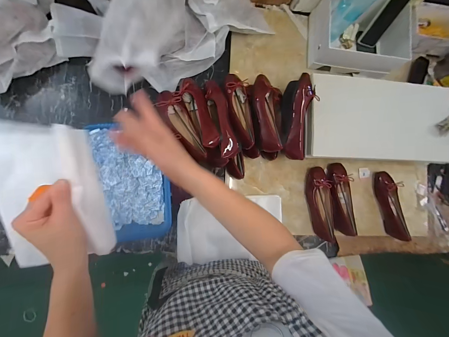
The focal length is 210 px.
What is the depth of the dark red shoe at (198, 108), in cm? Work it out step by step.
Edges: (184, 79), (216, 146)
Actual size across the line of sight ≈ 22.2 cm
Size in pixels = √((216 − 184)² + (146 − 79)²) = 74 px
Distance = focal length × actual size ÷ size in pixels = 210 × 22.2 ÷ 74 = 63.0 cm
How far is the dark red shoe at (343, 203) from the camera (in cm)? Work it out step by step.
Edges: (336, 162), (346, 235)
Actual size across the line of sight ≈ 25.5 cm
Size in pixels = √((346 − 336)² + (235 − 162)²) = 74 px
Distance = focal length × actual size ÷ size in pixels = 210 × 25.5 ÷ 74 = 72.4 cm
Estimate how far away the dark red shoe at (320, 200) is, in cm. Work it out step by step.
Edges: (315, 166), (323, 239)
Actual size across the line of sight ≈ 25.2 cm
Size in pixels = √((323 − 315)² + (239 − 166)²) = 73 px
Distance = focal length × actual size ÷ size in pixels = 210 × 25.2 ÷ 73 = 72.5 cm
